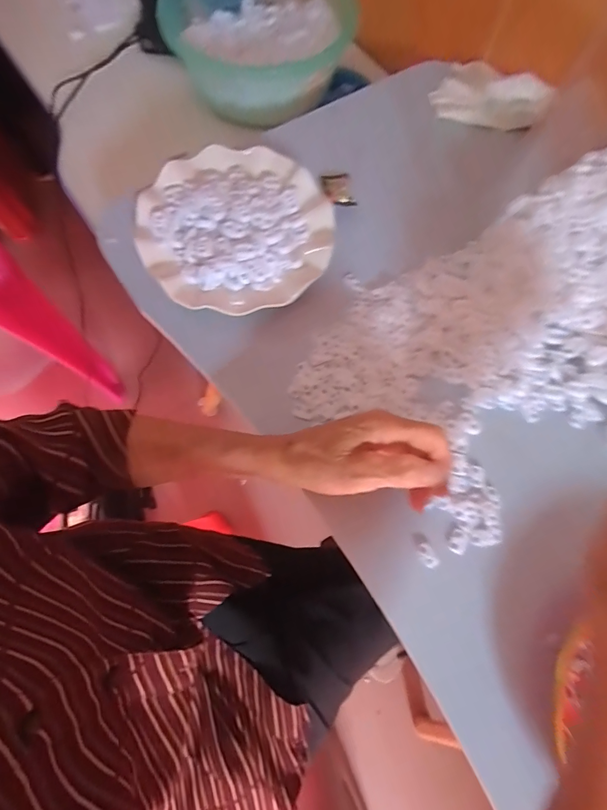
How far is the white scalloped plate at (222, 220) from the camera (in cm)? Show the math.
Endpoints: (135, 229), (335, 229)
Actual size: about 19.1 cm
Size in the image = 335 - 135 = 200 px
Focal length: about 400 px
Distance from the camera = focal length * actual size / size in the image = 400 * 19.1 / 200 = 38.2 cm
